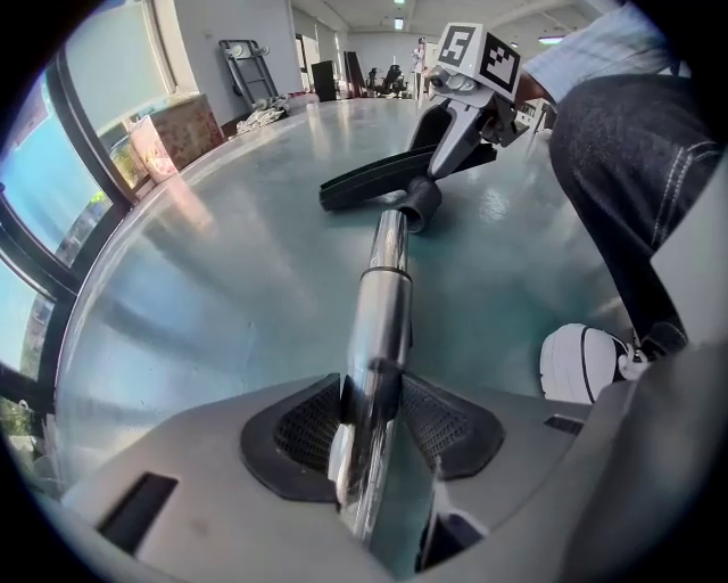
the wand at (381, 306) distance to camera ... 0.112 meters
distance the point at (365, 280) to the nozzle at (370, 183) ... 0.152 meters
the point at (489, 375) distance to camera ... 0.124 meters
